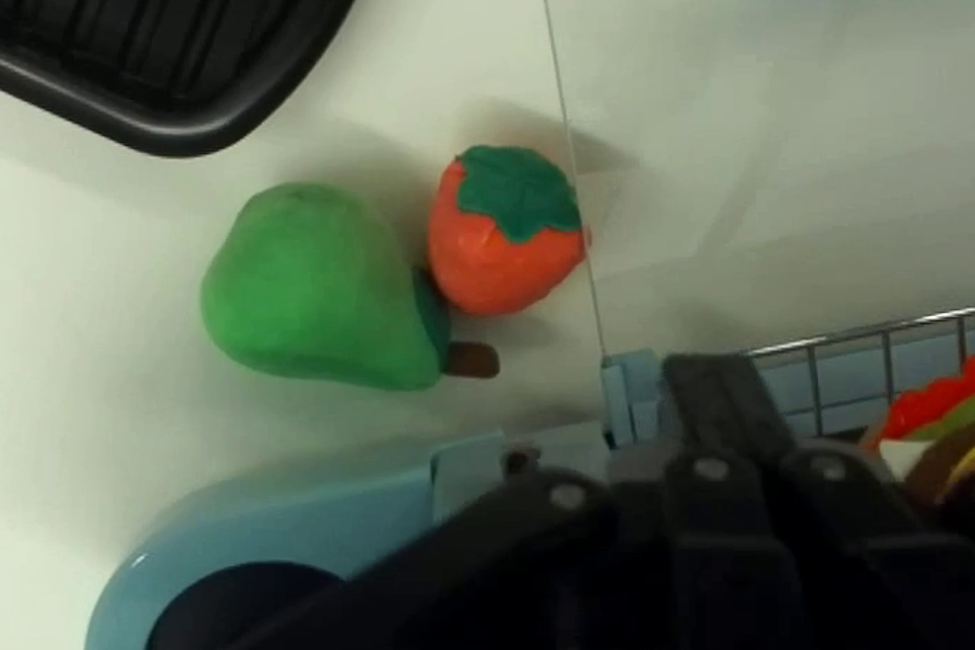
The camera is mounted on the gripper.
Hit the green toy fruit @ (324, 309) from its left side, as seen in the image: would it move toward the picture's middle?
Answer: yes
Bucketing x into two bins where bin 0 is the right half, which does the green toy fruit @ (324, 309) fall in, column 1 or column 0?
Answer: column 1
